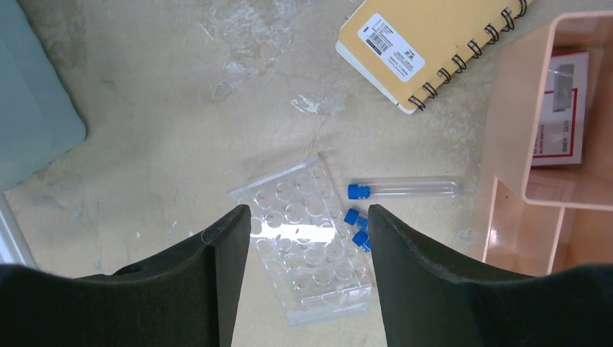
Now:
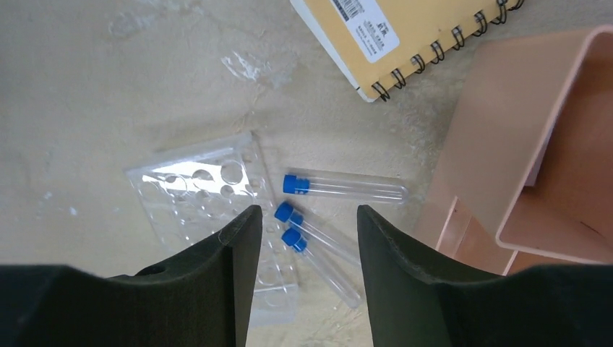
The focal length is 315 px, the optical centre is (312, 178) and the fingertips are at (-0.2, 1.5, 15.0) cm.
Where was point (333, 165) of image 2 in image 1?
[388, 171]
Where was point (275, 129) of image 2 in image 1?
[336, 148]
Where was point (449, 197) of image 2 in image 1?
[492, 181]
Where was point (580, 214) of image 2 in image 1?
out of view
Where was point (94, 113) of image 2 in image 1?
[204, 156]
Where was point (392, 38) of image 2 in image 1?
[419, 60]
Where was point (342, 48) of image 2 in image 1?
[379, 75]
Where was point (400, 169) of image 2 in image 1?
[448, 167]
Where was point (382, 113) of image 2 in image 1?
[423, 122]
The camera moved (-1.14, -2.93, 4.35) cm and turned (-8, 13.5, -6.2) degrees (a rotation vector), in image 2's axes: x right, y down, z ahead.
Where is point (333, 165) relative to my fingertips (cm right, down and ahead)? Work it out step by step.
In image 1: (388, 171)
Lens distortion: small
Without the rotation = (388, 171) rotated by (8, -13.5, 6.2) degrees = (315, 131)
Shift in y = 131 − 165 = -34 px
Pixels from centre = 131 − 178 = -47 px
Depth = (focal length × move down − pixels from centre × move ahead) / shift = (315 × (-2.93) − (-47) × 4.35) / (-34) = (-922.95 − (-204.45)) / (-34) = -718.5 / (-34) = 21.1 cm
Right of the camera = (x − centre x) × depth / focal length = (333 − 312) × 21.1 / 315 = 1.4 cm
Down from the camera = (y − centre y) × depth / focal length = (165 − 178) × 21.1 / 315 = -0.9 cm
From the fingertips = (right, down, depth) − fingertips = (1.4, -0.9, 21.1) − (-0.2, 1.5, 15.0) = (1.6, -2.4, 6.1) cm
Between the fingers? no
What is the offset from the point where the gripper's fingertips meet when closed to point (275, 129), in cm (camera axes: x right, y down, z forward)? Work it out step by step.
In image 1: (336, 148)
Lens distortion: small
Without the rotation = (336, 148) rotated by (8, -13.5, 6.2) degrees = (267, 101)
Shift in y = 101 − 129 = -28 px
Pixels from centre = 101 − 178 = -77 px
Depth = (focal length × move down − pixels from centre × move ahead) / shift = (315 × (-2.93) − (-77) × 4.35) / (-28) = (-922.95 − (-334.95)) / (-28) = -588 / (-28) = 21.0 cm
Right of the camera = (x − centre x) × depth / focal length = (275 − 312) × 21.0 / 315 = -2.5 cm
Down from the camera = (y − centre y) × depth / focal length = (129 − 178) × 21.0 / 315 = -3.3 cm
From the fingertips = (right, down, depth) − fingertips = (-2.5, -3.3, 21.0) − (-0.2, 1.5, 15.0) = (-2.3, -4.8, 6.0) cm
Between the fingers? no
